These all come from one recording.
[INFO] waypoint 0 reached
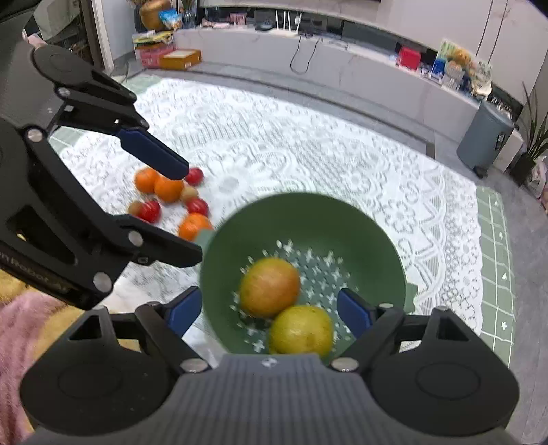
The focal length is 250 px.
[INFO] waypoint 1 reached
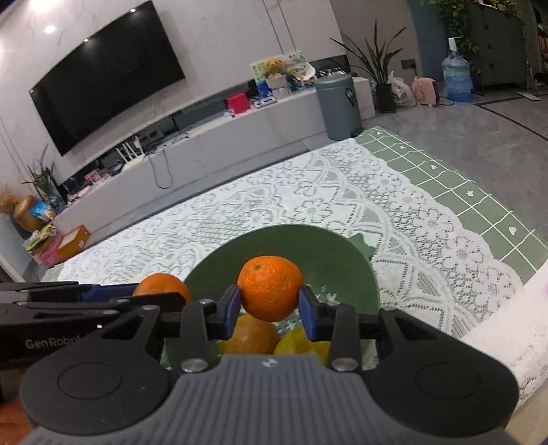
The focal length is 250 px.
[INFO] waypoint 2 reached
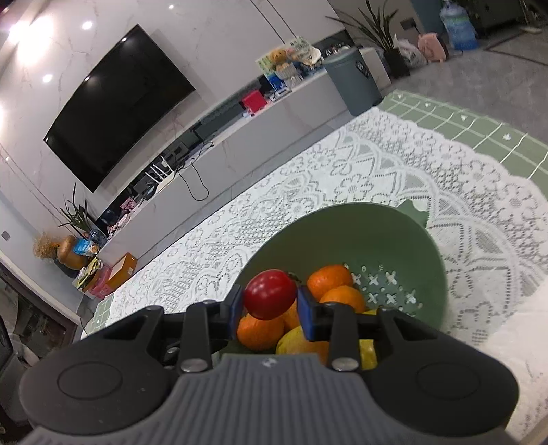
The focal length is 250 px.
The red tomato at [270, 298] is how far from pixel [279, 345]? 9.5 centimetres.
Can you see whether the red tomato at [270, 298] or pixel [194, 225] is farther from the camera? Pixel [194, 225].
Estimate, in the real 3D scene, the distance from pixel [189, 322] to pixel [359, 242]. 21.0 centimetres.
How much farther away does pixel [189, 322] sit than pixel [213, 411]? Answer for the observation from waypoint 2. 3.9 centimetres.
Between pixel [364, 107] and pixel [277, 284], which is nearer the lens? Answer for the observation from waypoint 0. Pixel [277, 284].
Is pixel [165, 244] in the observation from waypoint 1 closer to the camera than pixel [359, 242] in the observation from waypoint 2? No.
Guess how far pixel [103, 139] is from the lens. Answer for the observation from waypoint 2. 157.5 centimetres.
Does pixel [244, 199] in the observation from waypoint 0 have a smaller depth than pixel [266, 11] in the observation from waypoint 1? Yes.
